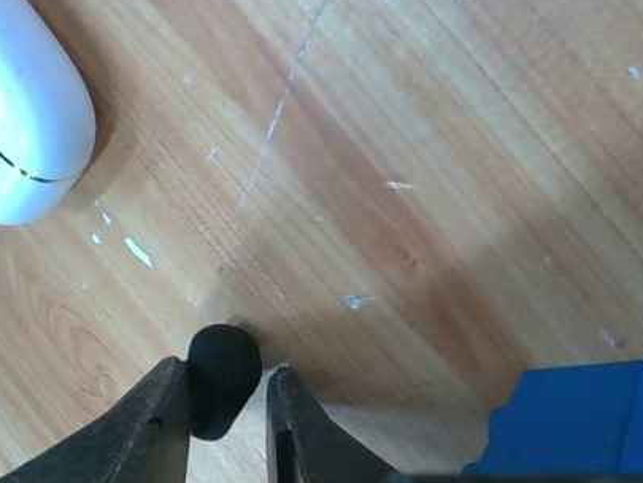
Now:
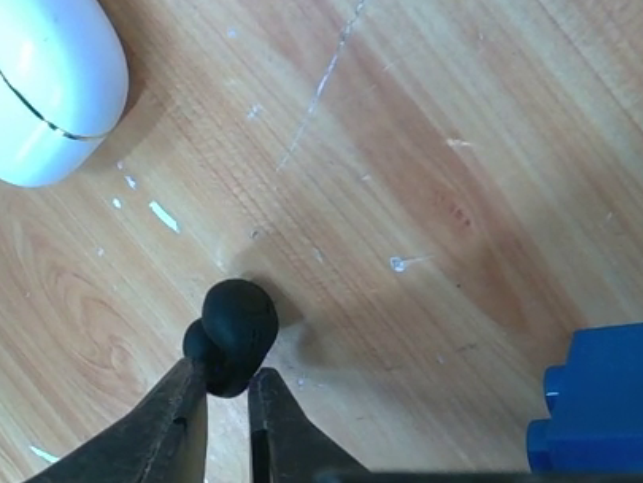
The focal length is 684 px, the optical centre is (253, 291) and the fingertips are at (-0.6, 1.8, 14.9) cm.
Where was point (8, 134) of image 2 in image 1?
out of view
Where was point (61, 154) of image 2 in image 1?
[34, 196]
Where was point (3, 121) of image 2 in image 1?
out of view
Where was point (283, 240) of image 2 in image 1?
[246, 277]
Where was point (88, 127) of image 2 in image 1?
[56, 171]
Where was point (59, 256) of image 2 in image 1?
[48, 288]
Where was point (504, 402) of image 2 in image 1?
[460, 439]
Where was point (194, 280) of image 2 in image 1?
[168, 313]
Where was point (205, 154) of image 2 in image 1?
[171, 194]
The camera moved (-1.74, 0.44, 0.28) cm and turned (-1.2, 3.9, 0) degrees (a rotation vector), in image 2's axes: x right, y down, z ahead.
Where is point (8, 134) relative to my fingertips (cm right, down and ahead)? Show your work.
Match in image 1: out of view, so can't triangulate
Estimated depth ≈ 13.3 cm
Right of the camera = (x - centre x) × depth / focal length = (8 - 253) × 13.3 / 684 = -4.8 cm
Down from the camera = (y - centre y) × depth / focal length = (134 - 291) × 13.3 / 684 = -3.1 cm
Offset = (right, down, depth) - fingertips = (-4.8, -3.1, 13.3) - (-0.6, 1.8, 14.9) = (-4.2, -4.9, -1.6) cm
Is that point where the fingertips would close? no
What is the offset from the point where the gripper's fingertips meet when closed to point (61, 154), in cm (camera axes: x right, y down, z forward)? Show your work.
Match in image 1: (34, 196)
Lens distortion: small
With the camera's turn undone = (34, 196) rotated by (1.2, -3.9, 0) degrees = (-19, 179)
Disparity in x = -19 - 61 = -80 px
Pixels from centre = -19 - 253 = -272 px
Depth = (focal length × move right - pixels from centre × move ahead) / disparity = (684 × (-1.74) - (-272) × 0.28) / (-80) = (-1190.16 - (-76.16)) / (-80) = -1114 / (-80) = 13.9 cm
Right of the camera = (x - centre x) × depth / focal length = (61 - 253) × 13.9 / 684 = -3.9 cm
Down from the camera = (y - centre y) × depth / focal length = (154 - 291) × 13.9 / 684 = -2.8 cm
Offset = (right, down, depth) - fingertips = (-3.9, -2.8, 13.9) - (-0.6, 1.8, 14.9) = (-3.3, -4.6, -1.0) cm
Is that point where the fingertips would close? no
